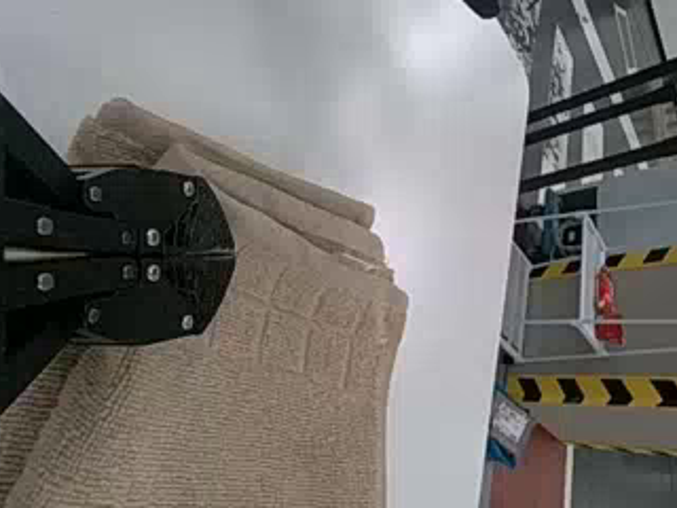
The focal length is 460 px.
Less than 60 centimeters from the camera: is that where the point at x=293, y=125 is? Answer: Yes.
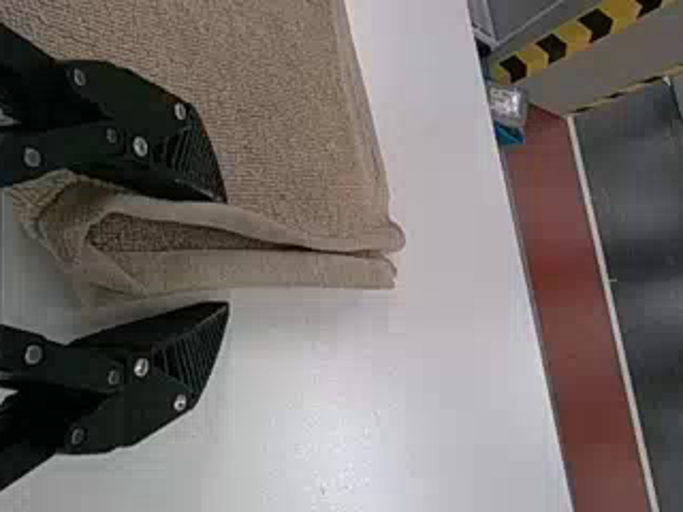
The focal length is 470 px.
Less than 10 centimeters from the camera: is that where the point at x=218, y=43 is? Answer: No.
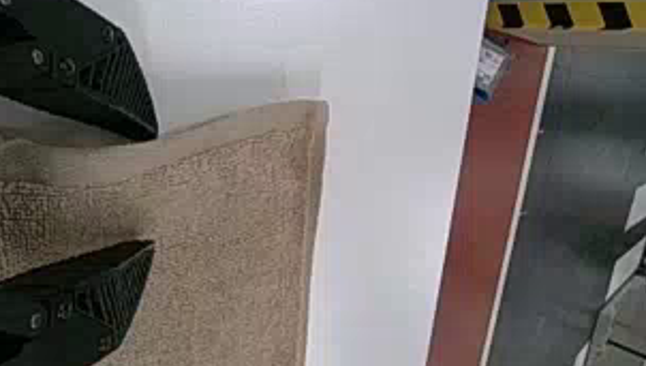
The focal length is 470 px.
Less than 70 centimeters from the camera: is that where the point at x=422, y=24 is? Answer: Yes.
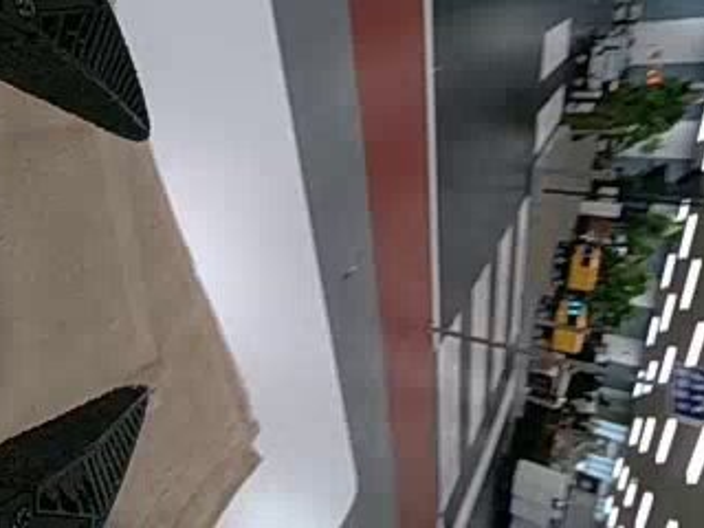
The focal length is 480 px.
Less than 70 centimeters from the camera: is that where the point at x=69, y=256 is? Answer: Yes.
